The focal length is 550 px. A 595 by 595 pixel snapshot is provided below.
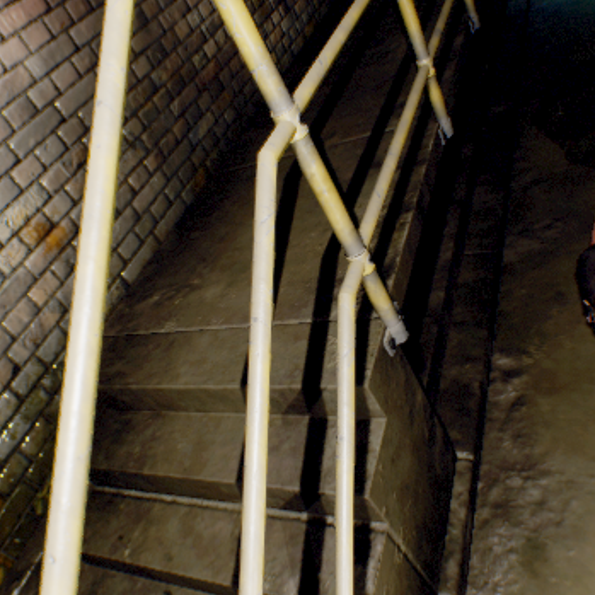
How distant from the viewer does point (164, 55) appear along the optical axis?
299 cm

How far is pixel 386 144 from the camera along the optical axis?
2565mm

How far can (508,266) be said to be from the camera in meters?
3.03

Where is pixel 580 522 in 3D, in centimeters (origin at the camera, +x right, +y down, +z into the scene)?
(104, 82, 199)

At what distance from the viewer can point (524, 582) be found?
1.94 meters

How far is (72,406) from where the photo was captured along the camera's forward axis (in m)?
0.76

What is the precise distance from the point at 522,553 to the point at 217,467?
1.17m

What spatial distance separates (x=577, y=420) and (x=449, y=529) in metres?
0.72

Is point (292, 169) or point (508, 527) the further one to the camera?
point (292, 169)

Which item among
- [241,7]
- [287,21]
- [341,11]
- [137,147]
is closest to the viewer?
[241,7]

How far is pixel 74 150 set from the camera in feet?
8.08

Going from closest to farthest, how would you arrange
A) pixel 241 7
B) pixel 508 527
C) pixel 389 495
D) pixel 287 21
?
pixel 241 7 < pixel 389 495 < pixel 508 527 < pixel 287 21

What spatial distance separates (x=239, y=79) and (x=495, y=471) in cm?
279

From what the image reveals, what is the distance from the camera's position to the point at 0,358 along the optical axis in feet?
6.98

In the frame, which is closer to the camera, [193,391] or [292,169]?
[193,391]

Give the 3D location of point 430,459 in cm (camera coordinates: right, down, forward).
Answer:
(49, 59, 198)

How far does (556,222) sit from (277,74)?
95.9 inches

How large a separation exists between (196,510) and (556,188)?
2.78 meters

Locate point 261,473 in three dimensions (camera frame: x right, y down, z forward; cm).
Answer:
(-7, 34, 108)

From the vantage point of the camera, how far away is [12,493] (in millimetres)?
2134

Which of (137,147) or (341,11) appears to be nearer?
(137,147)

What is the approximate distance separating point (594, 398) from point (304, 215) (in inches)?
58.0

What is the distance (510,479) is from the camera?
7.25 ft
